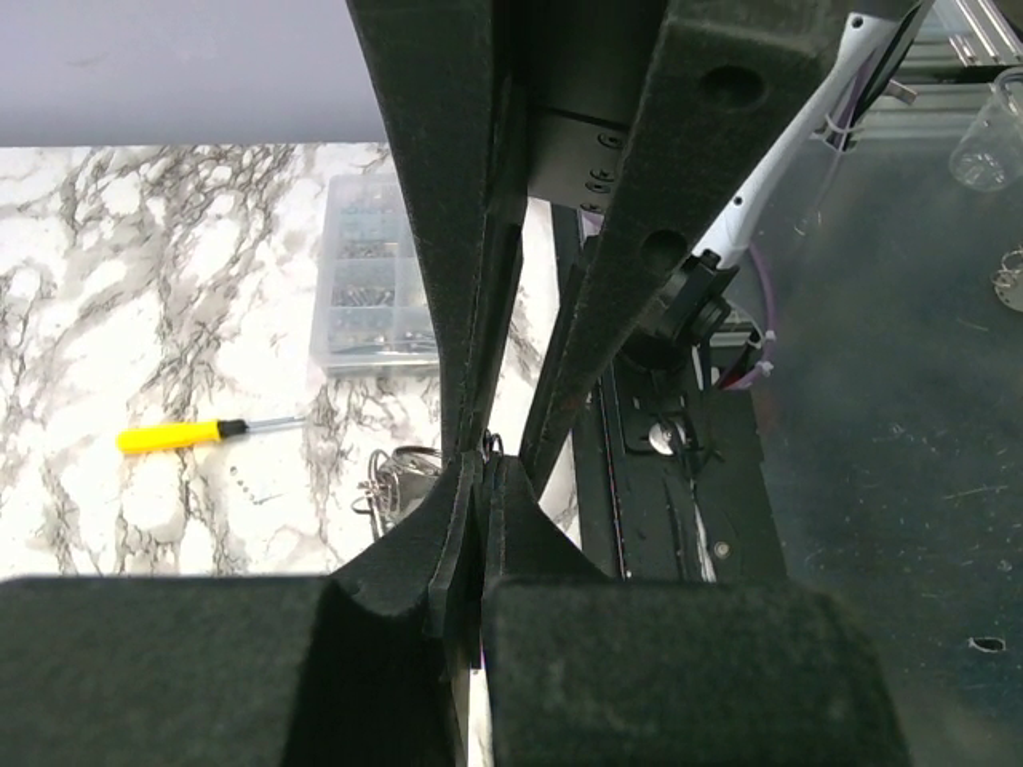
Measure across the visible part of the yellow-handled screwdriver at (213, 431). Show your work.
True size ~ 14.3 cm
Edges: (117, 443), (302, 420)
Size in pixels = sqrt((302 - 117)**2 + (443 - 420)**2) = 186 px
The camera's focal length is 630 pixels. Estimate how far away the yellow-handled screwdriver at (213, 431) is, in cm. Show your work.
Distance from the camera = focal length * true size / size in pixels = 630 * 14.3 / 186 = 48.4 cm
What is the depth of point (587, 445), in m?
0.519
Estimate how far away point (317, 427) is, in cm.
51.5
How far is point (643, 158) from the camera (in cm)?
9.4
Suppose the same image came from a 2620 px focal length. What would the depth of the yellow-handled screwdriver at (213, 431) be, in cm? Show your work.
Distance from the camera = focal length * true size / size in pixels = 2620 * 14.3 / 186 = 201.4 cm
